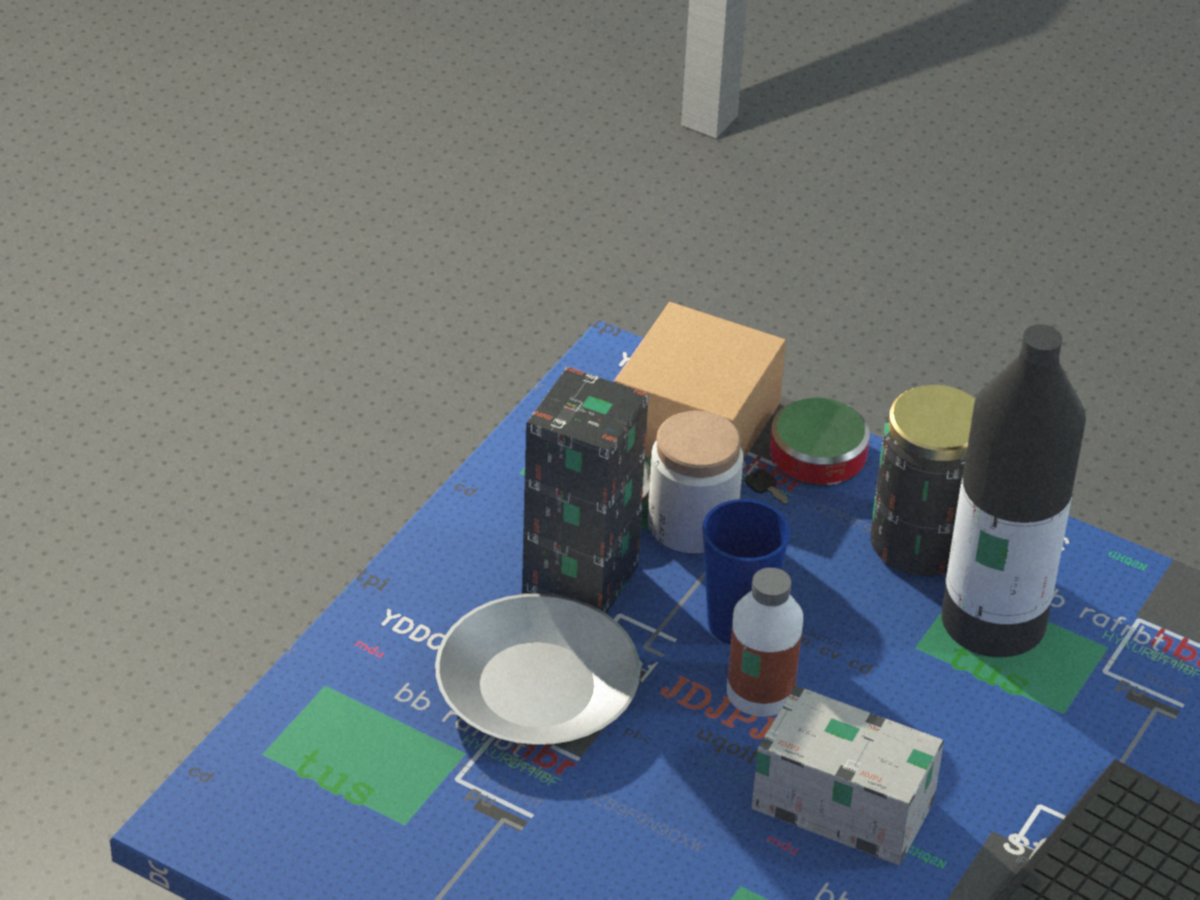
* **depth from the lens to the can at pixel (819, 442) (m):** 2.73
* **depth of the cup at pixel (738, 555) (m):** 2.60
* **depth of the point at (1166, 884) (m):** 2.40
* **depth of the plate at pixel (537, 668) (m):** 2.56
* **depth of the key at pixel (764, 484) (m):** 2.73
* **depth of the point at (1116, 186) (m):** 4.24
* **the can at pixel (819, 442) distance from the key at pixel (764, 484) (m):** 0.06
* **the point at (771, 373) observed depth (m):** 2.75
